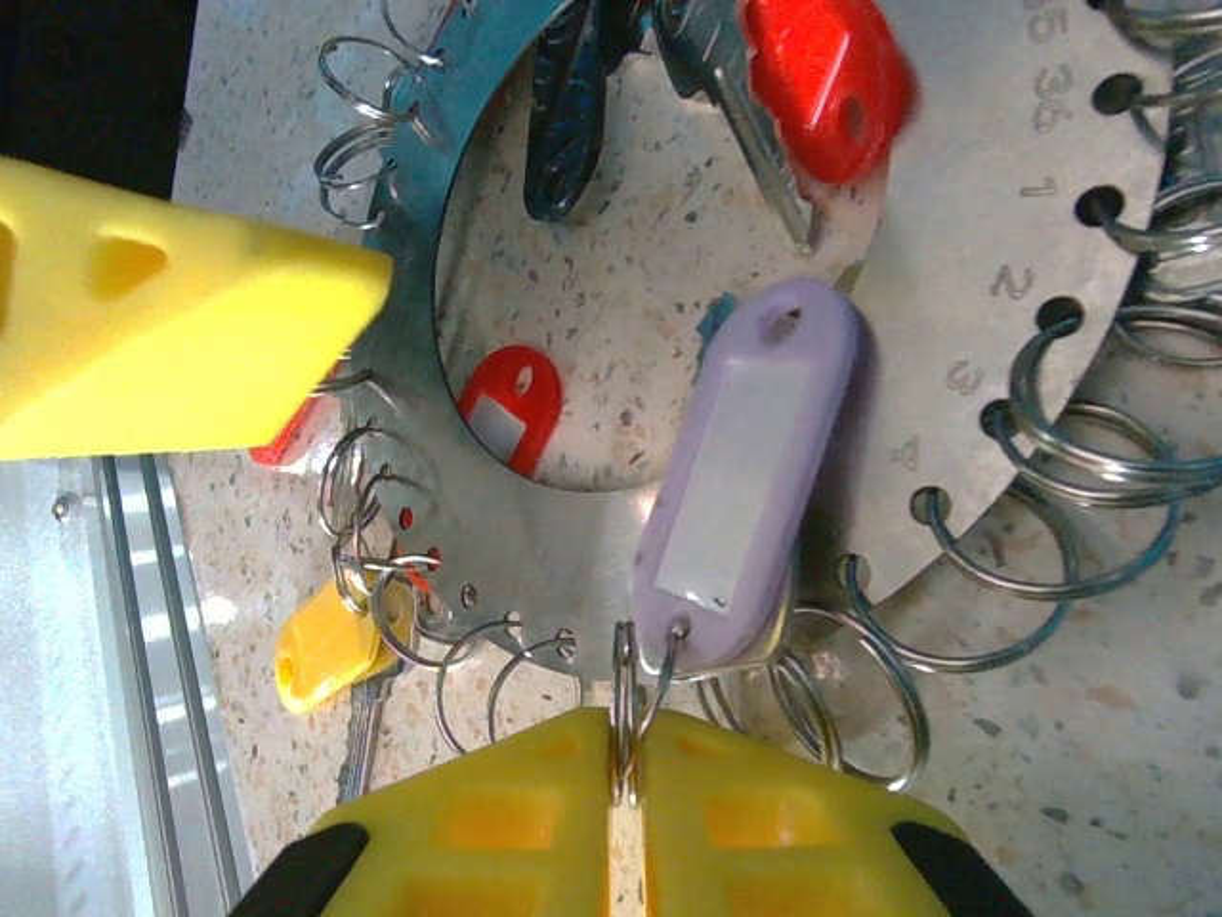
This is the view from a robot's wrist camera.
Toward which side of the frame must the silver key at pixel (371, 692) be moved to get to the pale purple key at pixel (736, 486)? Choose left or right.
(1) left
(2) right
(2)
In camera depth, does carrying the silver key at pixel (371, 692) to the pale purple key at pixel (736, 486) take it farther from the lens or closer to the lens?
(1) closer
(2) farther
(1)
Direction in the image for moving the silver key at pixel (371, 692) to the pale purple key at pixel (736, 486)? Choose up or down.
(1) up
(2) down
(1)
